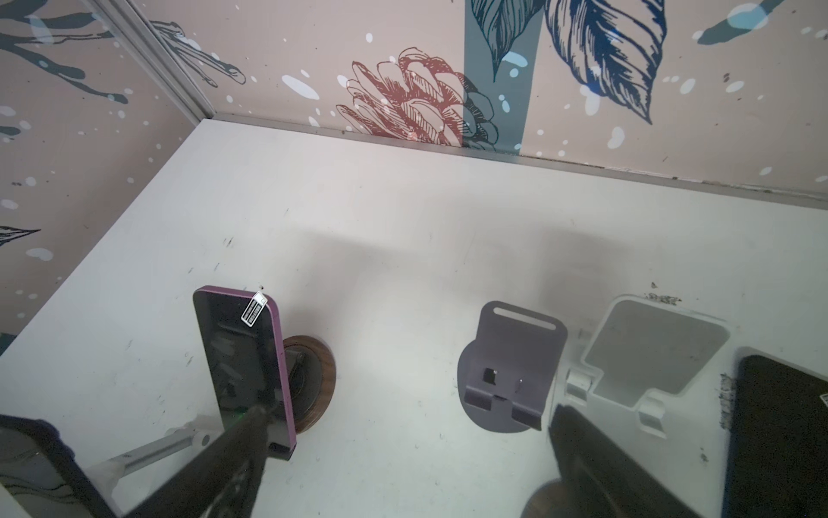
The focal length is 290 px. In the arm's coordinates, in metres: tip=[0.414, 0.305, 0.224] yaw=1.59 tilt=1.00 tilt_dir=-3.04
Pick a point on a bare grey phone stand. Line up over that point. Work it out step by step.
Bare grey phone stand: at (507, 364)
Going straight down, the gripper lands at: (442, 434)
Error right in the image: about 0.054 m
Error up in the image: about 0.042 m
Image right, in the arm's axes = (cos(yaw), sin(yaw)) = (cos(1.59), sin(1.59)) = (-0.019, 1.000)
Image up, in the arm's axes = (-sin(yaw), cos(yaw)) = (-1.000, -0.019)
Move = error right * image right + error up * image up = 0.054 * (-0.019, 1.000) + 0.042 * (-1.000, -0.019) = (-0.043, 0.053) m
New position = tip + move = (0.414, 0.305) + (-0.043, 0.053) = (0.371, 0.358) m
Distance to move = sqrt((-0.043)^2 + 0.053^2) = 0.068 m
Lined up already (within 0.02 m)? 0.068 >= 0.02, so no
